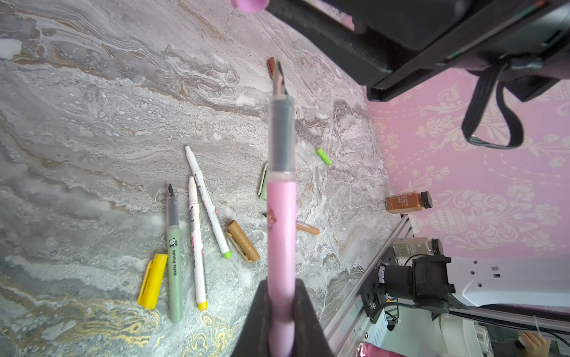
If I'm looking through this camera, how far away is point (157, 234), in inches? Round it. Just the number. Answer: 8
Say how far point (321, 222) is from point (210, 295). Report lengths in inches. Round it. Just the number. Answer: 9
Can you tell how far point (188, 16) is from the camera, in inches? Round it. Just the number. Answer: 11
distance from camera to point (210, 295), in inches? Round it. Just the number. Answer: 9
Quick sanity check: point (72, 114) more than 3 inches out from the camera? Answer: yes
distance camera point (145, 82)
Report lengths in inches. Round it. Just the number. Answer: 9
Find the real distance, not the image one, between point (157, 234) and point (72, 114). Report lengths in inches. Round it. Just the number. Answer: 5
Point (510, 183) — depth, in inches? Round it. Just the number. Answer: 21
